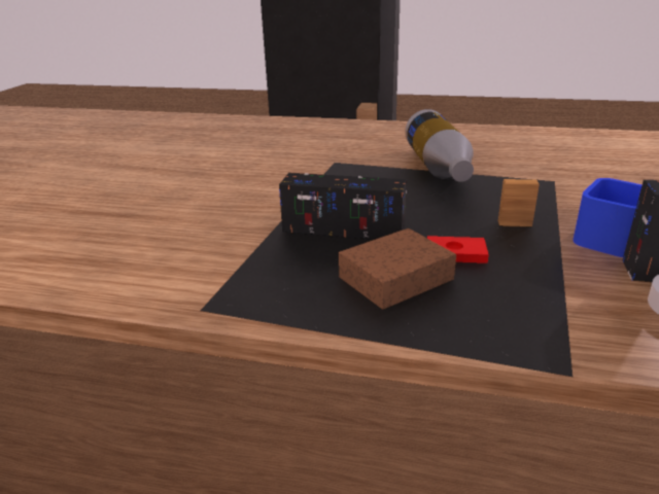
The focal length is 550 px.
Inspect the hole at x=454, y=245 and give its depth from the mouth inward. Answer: roughly 0.5 centimeters
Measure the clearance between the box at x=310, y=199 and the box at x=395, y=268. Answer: roughly 2.5 centimeters
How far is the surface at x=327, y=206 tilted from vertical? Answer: roughly 0 degrees
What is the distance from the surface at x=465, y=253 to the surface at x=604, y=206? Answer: roughly 15.5 centimeters
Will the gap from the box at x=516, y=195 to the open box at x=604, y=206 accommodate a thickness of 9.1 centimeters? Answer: nope
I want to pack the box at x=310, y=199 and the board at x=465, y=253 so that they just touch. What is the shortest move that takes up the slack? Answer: roughly 2.9 centimeters
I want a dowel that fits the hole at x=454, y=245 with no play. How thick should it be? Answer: roughly 1.9 centimeters
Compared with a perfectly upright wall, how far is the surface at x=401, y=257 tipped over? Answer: roughly 90 degrees
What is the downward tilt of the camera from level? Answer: roughly 28 degrees
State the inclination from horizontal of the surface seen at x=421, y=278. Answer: roughly 90 degrees
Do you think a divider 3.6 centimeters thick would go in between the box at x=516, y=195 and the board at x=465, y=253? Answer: yep
